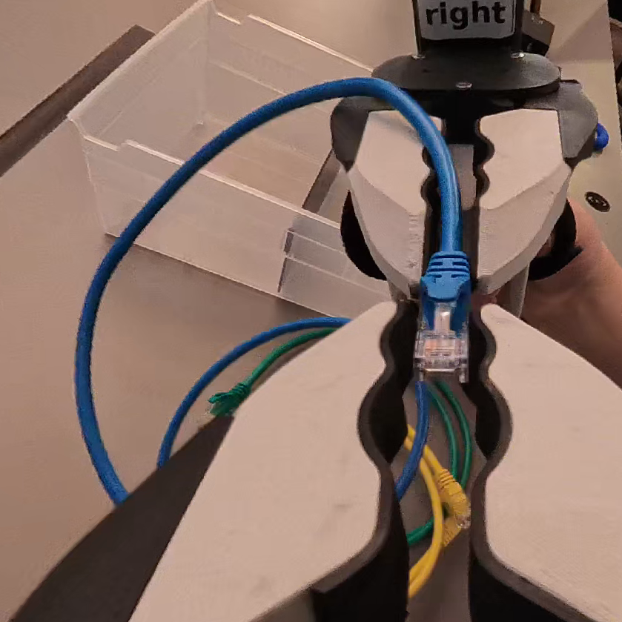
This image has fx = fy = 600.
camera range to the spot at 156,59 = 49.4 centimeters
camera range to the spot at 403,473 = 37.6 centimeters
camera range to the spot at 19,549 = 34.5 centimeters
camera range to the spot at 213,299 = 47.6 centimeters
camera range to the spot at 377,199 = 16.9 centimeters
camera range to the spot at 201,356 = 44.1 centimeters
